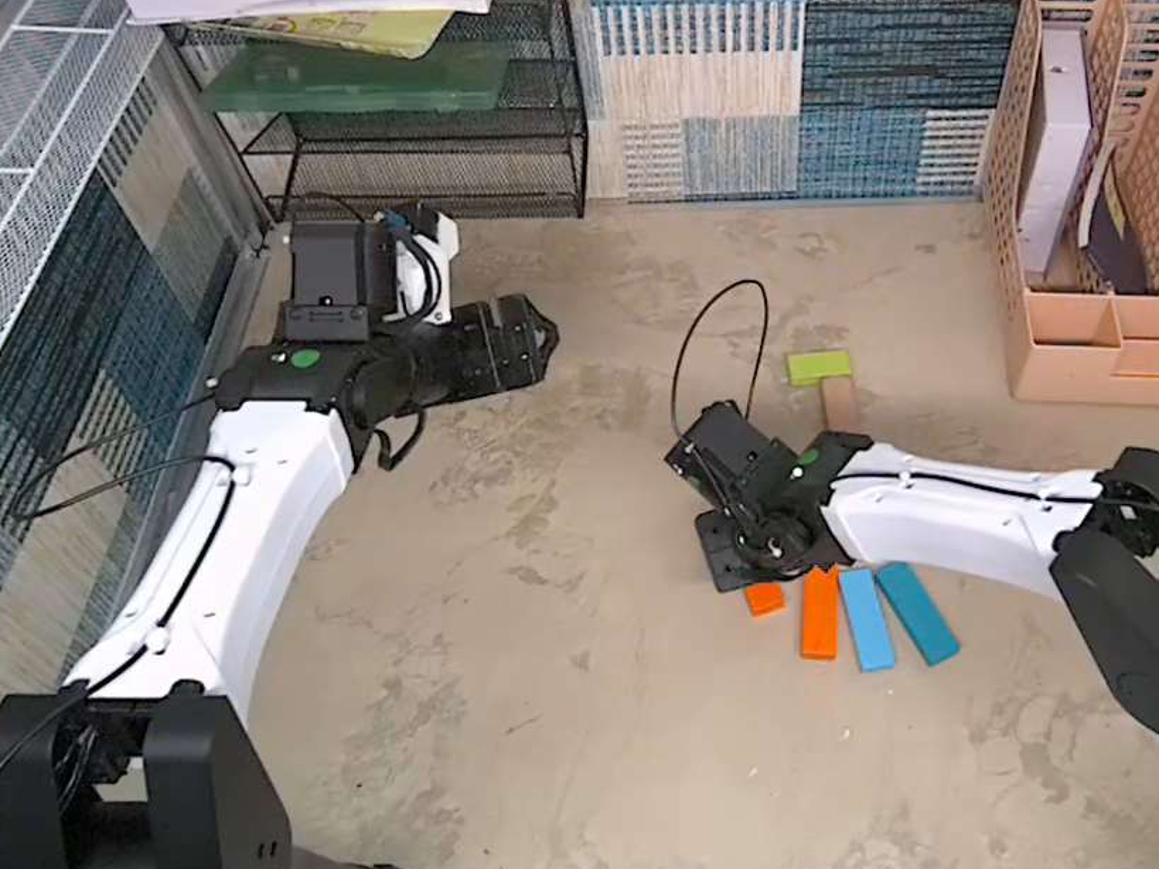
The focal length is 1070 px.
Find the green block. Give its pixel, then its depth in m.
(807, 368), 1.088 m
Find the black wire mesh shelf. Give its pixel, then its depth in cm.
(504, 160), 121.4 cm
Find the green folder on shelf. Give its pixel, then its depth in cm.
(259, 75), 101.2 cm
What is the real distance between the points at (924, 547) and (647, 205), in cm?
71.6
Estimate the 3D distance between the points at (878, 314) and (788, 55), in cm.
28.6
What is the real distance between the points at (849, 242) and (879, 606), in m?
0.445
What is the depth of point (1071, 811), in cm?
82.8
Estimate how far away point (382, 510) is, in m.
0.988
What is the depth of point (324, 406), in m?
0.573
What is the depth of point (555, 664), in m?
0.908
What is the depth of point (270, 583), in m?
0.513
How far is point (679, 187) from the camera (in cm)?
124.6
